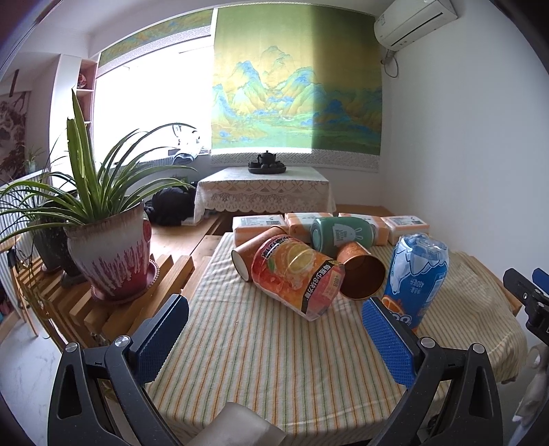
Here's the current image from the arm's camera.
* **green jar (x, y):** (x=343, y=232)
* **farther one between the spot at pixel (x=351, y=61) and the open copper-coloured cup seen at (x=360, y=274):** the spot at pixel (x=351, y=61)
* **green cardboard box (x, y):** can't see any green cardboard box
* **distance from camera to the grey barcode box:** not in view
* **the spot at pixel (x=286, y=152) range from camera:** 167 cm
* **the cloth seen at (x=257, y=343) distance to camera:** 22 cm
